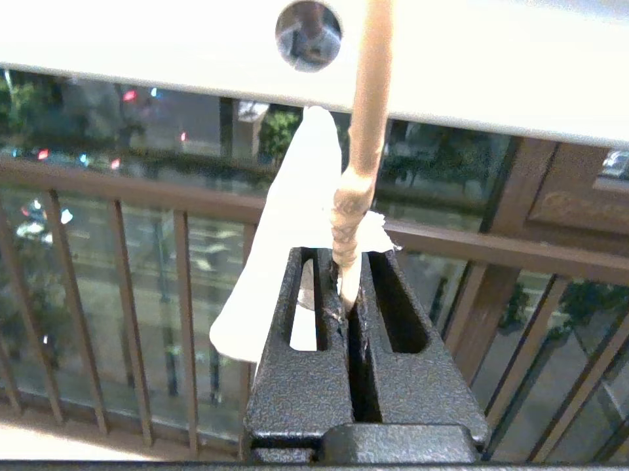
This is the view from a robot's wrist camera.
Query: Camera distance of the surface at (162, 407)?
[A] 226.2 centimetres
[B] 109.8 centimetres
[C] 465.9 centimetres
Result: [B]
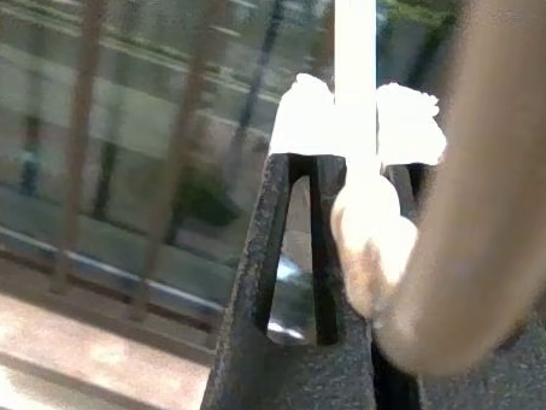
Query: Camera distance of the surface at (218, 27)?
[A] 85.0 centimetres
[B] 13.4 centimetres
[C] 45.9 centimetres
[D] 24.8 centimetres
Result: [A]
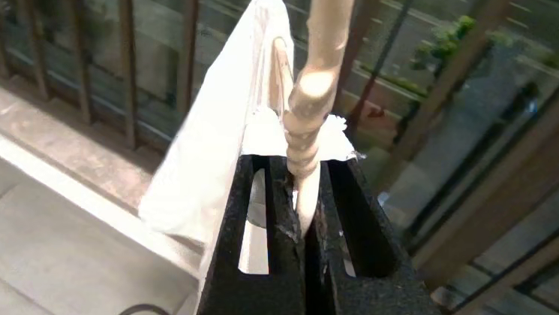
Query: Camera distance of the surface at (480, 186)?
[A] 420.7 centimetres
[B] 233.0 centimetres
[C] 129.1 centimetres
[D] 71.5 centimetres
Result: [D]
